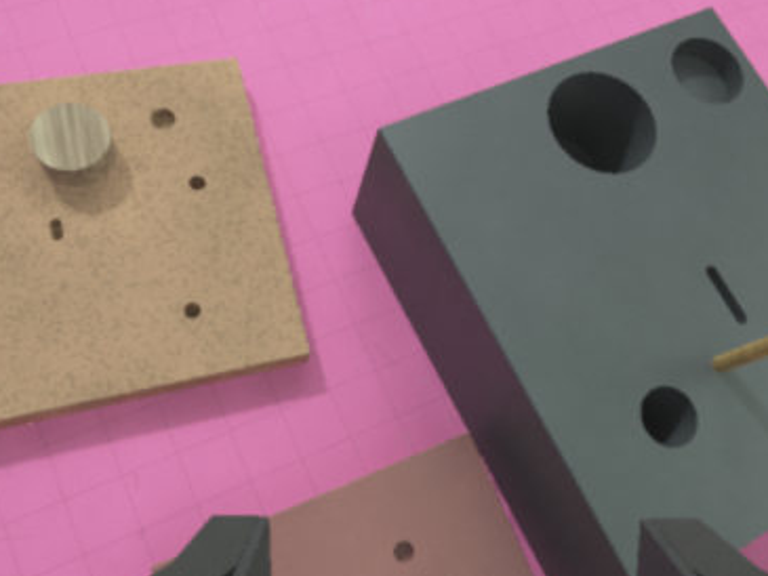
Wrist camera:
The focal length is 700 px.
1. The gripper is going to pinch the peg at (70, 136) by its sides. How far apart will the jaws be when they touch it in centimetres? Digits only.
3
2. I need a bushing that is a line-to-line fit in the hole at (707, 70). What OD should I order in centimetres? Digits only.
3
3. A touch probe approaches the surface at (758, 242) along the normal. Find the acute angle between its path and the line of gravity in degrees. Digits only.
0
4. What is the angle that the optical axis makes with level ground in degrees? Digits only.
67
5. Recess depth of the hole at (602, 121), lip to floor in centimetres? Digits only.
4
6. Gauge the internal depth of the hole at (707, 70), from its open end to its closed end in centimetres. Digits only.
1
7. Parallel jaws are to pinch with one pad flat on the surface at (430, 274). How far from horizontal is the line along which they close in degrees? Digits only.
0
